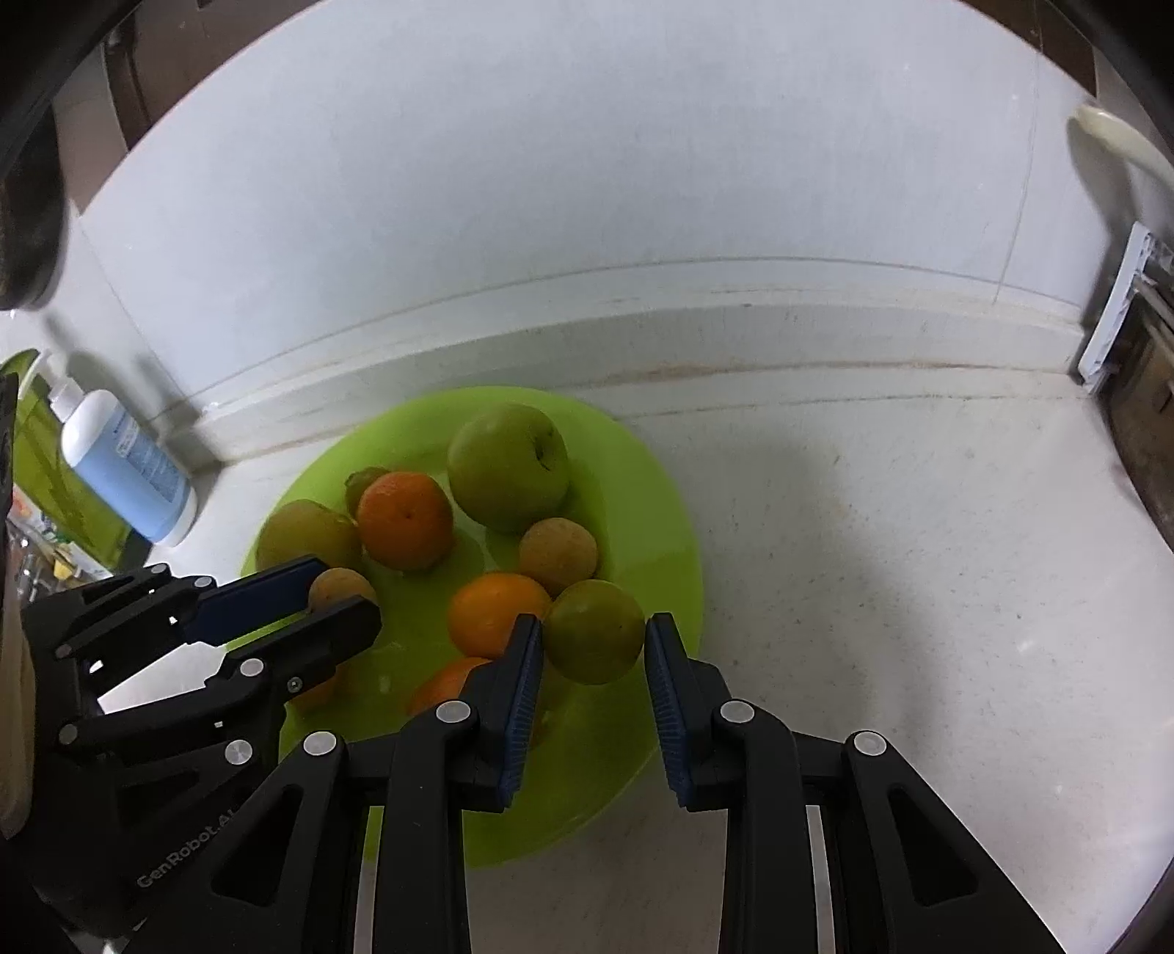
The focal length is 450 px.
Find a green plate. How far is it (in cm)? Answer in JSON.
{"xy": [601, 740], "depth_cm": 12.8}
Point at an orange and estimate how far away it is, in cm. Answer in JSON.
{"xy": [405, 511], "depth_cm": 16.4}
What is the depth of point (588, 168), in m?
0.16
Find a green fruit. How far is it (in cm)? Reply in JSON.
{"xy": [507, 459], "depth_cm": 15.9}
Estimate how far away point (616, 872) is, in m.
0.11
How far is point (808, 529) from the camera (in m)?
0.18
